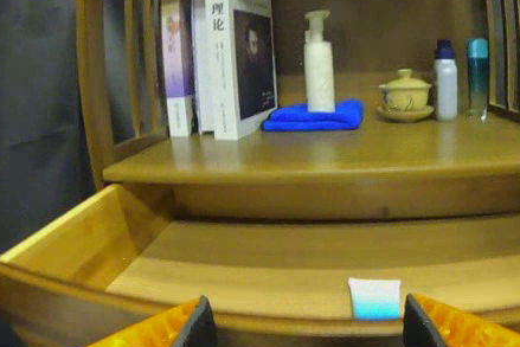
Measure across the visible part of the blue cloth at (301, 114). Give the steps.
Real size ≈ 13.1 cm
Edges: (269, 116), (361, 113)
Size in pixels = √((361 − 269)² + (116 − 113)²) = 92 px
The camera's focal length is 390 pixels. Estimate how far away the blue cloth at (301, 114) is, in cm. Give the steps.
Depth = focal length × real size ÷ size in pixels = 390 × 13.1 ÷ 92 = 55.5 cm
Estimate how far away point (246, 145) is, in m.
0.465
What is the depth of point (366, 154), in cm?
39.2
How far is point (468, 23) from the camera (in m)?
0.628
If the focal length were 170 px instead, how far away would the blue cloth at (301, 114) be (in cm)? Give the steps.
Depth = focal length × real size ÷ size in pixels = 170 × 13.1 ÷ 92 = 24.2 cm
